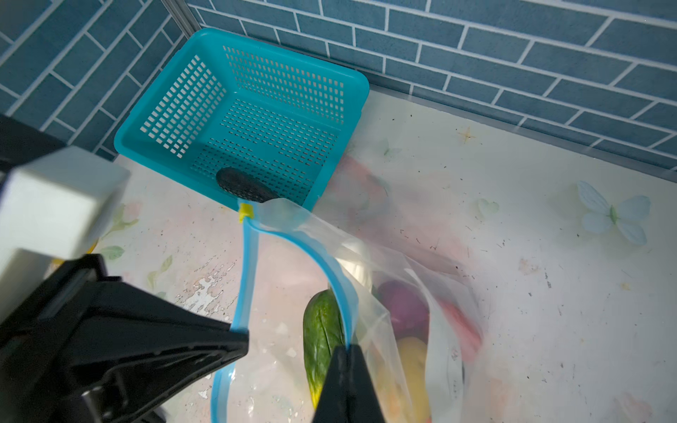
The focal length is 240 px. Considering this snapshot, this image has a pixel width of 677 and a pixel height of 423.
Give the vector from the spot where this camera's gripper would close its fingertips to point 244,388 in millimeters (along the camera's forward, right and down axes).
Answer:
(261, -148, 183)

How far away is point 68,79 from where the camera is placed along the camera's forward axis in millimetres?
446

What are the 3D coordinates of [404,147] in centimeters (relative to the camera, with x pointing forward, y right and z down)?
(45.1, 11.4, -13.0)

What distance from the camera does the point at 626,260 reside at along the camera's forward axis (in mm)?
362

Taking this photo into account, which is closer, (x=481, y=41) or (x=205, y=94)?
(x=481, y=41)

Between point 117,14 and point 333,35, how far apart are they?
1.426 feet

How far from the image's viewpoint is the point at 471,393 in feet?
1.086

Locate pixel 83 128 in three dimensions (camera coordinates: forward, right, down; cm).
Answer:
(48.5, -53.2, -17.9)

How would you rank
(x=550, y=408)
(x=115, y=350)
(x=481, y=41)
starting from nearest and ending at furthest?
(x=115, y=350) → (x=550, y=408) → (x=481, y=41)

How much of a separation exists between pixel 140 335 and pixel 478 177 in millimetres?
471

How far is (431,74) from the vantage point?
0.450 metres

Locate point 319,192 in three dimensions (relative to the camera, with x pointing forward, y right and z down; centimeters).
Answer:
(32.7, -3.3, -3.6)

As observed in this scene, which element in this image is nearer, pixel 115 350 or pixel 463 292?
pixel 115 350

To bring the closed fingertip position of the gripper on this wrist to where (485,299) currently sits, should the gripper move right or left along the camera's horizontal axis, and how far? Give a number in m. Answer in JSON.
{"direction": "right", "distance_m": 0.216}

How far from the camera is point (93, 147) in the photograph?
51.1cm

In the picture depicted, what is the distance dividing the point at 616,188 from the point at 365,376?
55.6 centimetres

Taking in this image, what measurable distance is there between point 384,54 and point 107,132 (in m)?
0.612

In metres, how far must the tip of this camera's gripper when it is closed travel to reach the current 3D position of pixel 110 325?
0.109

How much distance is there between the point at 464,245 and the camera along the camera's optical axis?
1.277ft

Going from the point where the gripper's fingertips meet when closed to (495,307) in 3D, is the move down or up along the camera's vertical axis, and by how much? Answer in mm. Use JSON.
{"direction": "down", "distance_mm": 70}

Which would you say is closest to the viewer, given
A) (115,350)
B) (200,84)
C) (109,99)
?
(115,350)

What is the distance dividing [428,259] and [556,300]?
0.189m

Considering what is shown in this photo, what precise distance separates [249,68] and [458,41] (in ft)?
1.238

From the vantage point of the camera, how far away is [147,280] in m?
0.421

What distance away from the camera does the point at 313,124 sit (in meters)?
0.484

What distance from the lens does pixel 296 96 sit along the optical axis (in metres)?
0.464
